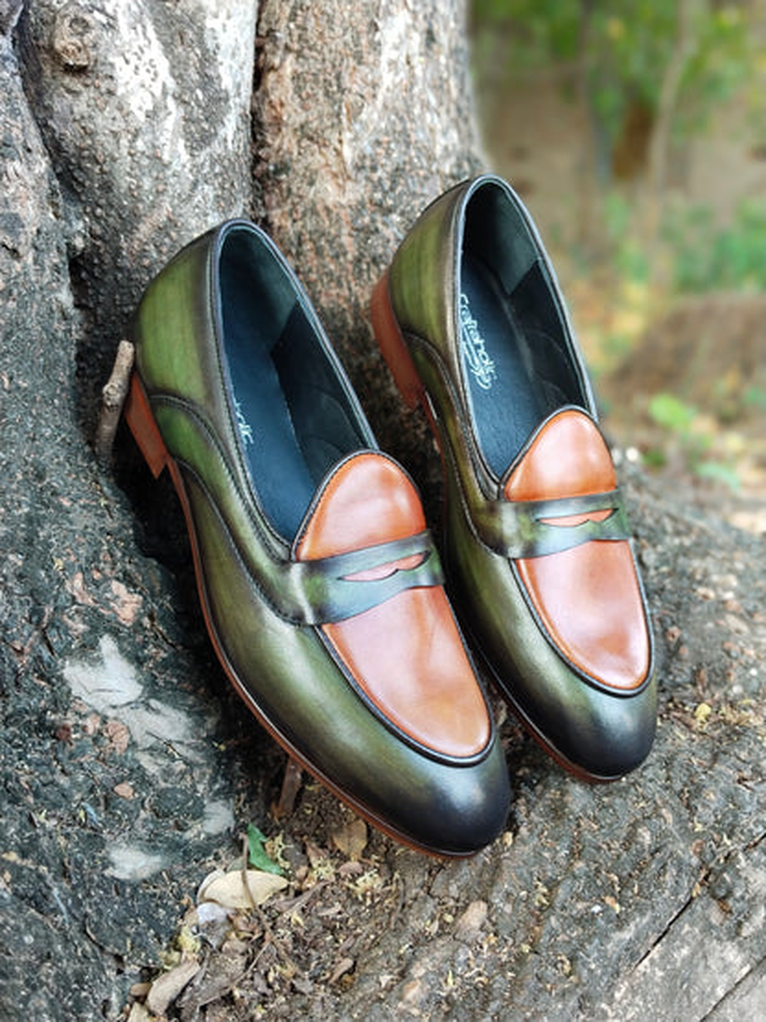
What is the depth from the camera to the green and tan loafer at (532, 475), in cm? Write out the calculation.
Edge pixels: (433, 200), (615, 779)
Physical size across the line of sight: about 28.2 cm
Size in the image = sqrt((615 - 433)^2 + (779 - 200)^2) = 607 px
Focal length: about 930 px
Depth = focal length * physical size / size in the image = 930 * 28.2 / 607 = 43.2 cm
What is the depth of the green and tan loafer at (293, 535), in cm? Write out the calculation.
Edge pixels: (205, 232), (440, 855)
Physical size across the line of sight: about 27.9 cm
Size in the image = sqrt((440 - 205)^2 + (855 - 232)^2) = 666 px
Depth = focal length * physical size / size in the image = 930 * 27.9 / 666 = 39.0 cm
